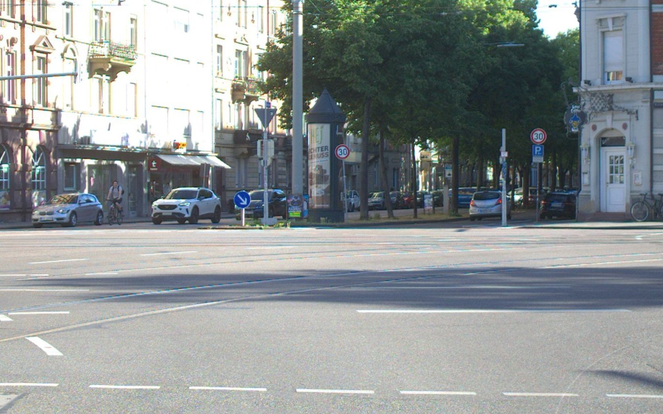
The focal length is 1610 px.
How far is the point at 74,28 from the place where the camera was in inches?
3016

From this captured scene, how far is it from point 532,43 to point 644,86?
71.0ft

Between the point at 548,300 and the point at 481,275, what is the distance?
390cm

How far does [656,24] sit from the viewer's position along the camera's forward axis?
57.8m

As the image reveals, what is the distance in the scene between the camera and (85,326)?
1532cm

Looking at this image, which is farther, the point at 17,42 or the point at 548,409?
the point at 17,42

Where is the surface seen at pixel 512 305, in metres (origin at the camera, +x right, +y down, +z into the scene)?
(2.02, 1.09, 18.04)

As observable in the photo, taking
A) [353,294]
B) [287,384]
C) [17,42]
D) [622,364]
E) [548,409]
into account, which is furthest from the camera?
[17,42]

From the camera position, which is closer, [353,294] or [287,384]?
[287,384]

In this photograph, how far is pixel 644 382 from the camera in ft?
39.0

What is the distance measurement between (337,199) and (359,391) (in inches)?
2130

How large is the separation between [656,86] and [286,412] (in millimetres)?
49506

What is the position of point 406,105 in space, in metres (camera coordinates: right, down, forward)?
(3.61, -4.86, 77.36)

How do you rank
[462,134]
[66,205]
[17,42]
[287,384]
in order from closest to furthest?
[287,384] < [66,205] < [17,42] < [462,134]

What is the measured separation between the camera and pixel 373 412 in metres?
10.1

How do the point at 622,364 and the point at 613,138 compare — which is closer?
the point at 622,364

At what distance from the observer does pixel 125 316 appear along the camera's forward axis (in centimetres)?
1617

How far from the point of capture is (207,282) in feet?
69.4

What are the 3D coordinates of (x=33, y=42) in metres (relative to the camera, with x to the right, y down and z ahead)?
(-13.55, -7.40, 72.88)

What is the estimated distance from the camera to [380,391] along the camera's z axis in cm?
1103

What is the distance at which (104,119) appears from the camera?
3140 inches

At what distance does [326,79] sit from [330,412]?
60.5 metres

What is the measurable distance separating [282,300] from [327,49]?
50.8m
